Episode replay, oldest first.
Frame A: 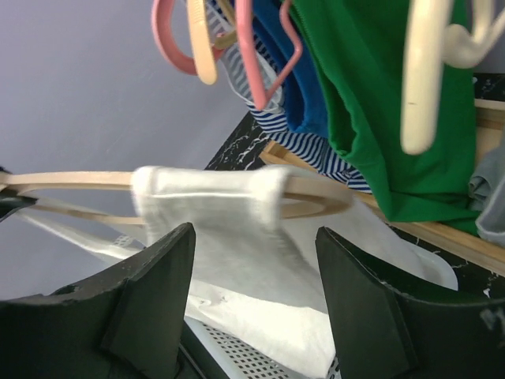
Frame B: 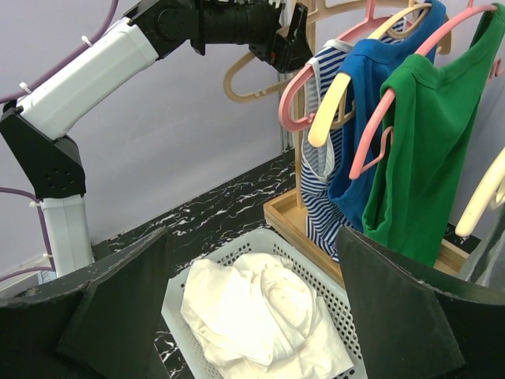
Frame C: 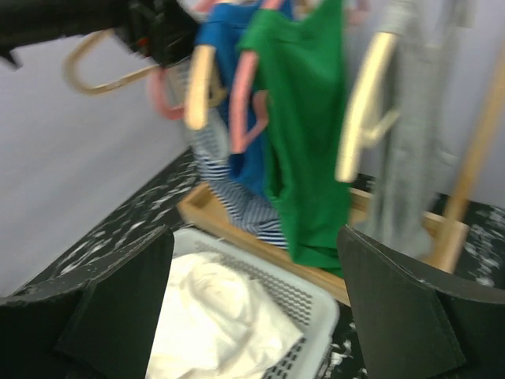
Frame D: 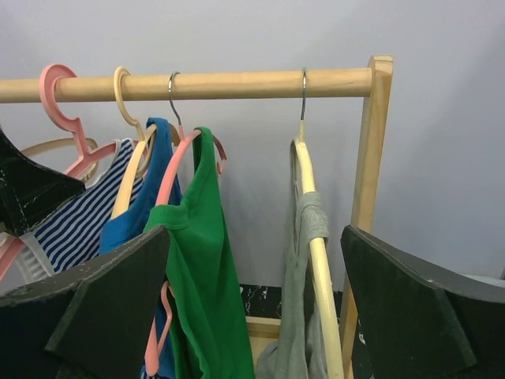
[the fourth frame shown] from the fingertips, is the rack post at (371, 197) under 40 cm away Yes.
